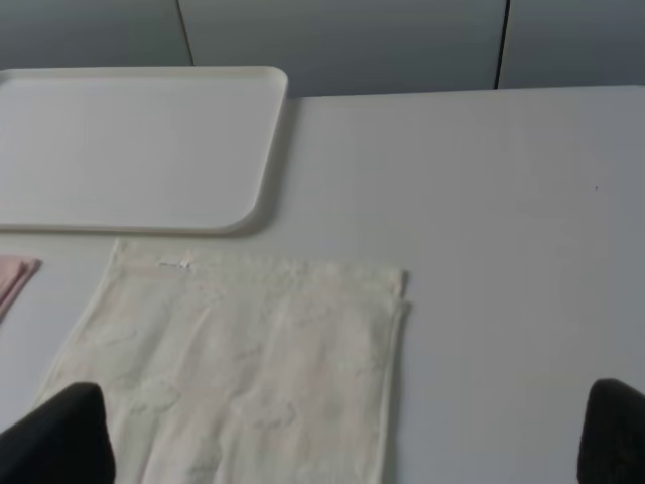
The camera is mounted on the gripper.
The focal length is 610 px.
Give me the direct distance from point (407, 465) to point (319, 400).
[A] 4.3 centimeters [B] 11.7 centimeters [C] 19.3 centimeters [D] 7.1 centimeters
D
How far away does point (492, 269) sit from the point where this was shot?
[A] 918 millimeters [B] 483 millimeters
B
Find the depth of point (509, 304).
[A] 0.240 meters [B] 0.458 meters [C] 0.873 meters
B
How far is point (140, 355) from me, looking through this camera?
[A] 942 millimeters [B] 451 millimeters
B
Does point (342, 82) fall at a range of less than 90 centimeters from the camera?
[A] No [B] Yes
B
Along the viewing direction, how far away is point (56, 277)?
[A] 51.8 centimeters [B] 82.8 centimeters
A
